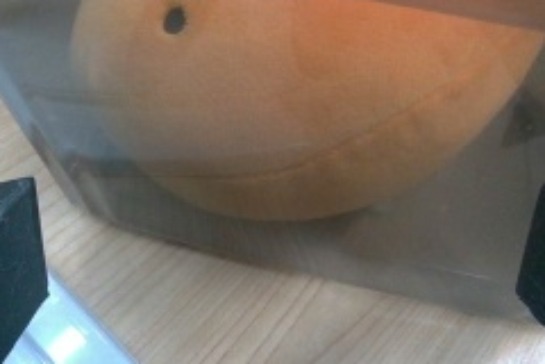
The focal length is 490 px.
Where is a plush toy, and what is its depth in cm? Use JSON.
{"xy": [287, 96], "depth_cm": 10.6}
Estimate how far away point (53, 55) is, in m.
0.099
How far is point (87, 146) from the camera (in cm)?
13.8
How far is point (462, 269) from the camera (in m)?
0.138
